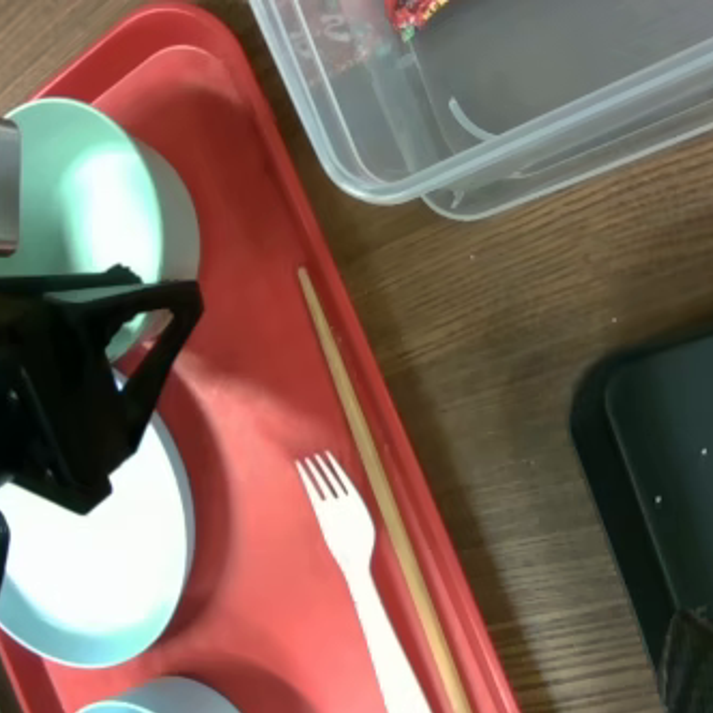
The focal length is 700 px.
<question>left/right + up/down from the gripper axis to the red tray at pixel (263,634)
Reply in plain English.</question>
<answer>To center the red tray at pixel (263,634) on the tool axis, the gripper moves 0.033 m to the left and 0.189 m down.</answer>
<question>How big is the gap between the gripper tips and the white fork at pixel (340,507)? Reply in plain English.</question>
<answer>0.221 m.</answer>
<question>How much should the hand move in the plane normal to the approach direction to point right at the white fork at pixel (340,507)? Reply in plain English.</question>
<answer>It's 0.005 m to the right and 0.111 m down in the gripper's frame.</answer>
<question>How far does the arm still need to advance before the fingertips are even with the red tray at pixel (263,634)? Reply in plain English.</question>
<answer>Something like 0.195 m.</answer>
